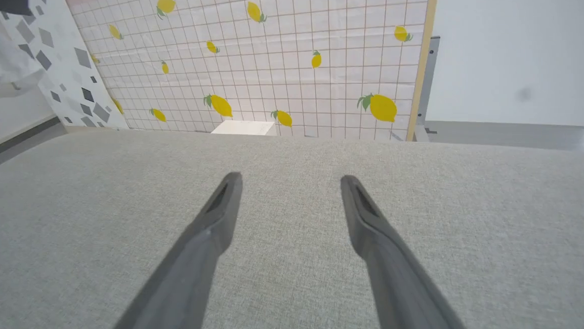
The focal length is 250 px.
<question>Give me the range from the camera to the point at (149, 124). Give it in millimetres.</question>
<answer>1150 millimetres</answer>
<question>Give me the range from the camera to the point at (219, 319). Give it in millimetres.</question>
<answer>160 millimetres</answer>
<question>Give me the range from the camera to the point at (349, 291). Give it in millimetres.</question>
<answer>168 millimetres</answer>
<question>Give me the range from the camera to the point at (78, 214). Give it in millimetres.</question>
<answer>259 millimetres</answer>
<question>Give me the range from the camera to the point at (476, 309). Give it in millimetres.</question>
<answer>152 millimetres</answer>
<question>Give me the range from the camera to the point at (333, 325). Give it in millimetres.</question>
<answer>152 millimetres</answer>
